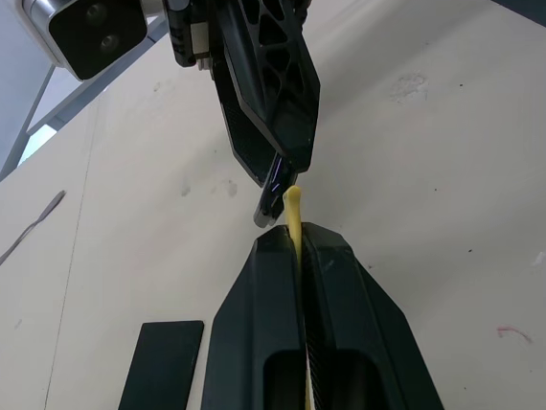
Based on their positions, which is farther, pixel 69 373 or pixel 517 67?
pixel 69 373

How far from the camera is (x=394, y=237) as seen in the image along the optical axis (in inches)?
7.27

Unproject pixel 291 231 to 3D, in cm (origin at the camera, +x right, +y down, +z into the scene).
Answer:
(0.4, 0.6, 8.8)

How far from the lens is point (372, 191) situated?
8.14 inches

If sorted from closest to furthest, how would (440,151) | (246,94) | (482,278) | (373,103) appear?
(246,94) < (482,278) < (440,151) < (373,103)

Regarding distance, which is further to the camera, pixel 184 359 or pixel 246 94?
pixel 184 359

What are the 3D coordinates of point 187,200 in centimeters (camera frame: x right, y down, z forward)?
(-6.9, -0.3, 30.2)

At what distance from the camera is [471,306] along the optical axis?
5.94 inches

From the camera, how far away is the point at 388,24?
276 millimetres

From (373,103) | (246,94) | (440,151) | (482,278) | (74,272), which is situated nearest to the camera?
(246,94)

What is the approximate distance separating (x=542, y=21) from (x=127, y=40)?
21.6 cm

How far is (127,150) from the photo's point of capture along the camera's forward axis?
1.392 feet

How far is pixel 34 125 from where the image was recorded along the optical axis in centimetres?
91.0

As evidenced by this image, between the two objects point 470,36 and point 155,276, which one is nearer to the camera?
point 470,36

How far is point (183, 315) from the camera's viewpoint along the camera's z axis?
239mm

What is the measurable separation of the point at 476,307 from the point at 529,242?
3.3 cm

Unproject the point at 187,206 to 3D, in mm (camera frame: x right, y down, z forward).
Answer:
(-68, 1, 298)

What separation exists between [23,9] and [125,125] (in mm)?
343

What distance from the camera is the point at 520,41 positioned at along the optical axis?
205 millimetres

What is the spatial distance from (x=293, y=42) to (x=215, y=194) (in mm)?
169

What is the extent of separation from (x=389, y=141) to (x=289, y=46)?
0.355ft

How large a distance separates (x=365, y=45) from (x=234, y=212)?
6.17 inches

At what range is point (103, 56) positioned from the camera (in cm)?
16.7
